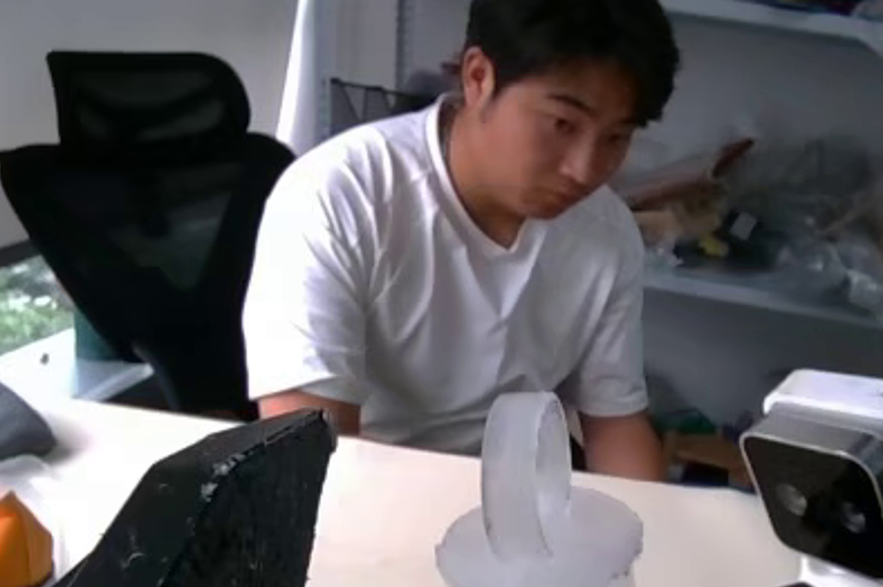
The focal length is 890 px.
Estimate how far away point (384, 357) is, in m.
0.949
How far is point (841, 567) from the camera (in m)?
0.238
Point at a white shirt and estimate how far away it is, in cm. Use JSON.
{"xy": [386, 308], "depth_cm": 92.4}
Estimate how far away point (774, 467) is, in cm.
23.0
